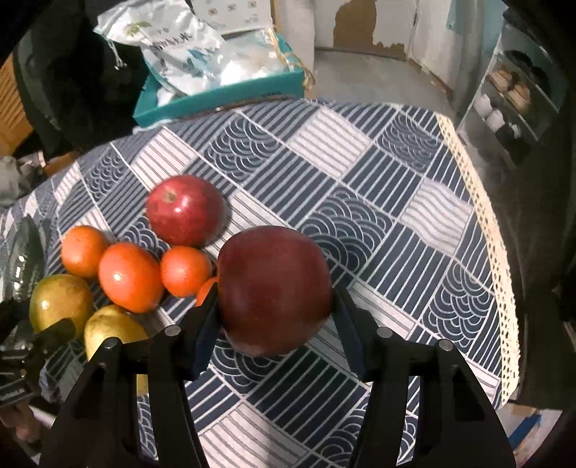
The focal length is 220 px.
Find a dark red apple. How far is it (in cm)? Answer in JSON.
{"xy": [274, 283], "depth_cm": 8.8}
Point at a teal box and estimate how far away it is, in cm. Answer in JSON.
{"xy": [288, 83], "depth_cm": 35.2}
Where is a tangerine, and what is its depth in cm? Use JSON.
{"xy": [129, 273], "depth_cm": 14.3}
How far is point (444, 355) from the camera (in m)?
0.054
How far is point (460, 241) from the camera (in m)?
0.170
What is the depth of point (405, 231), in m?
0.193
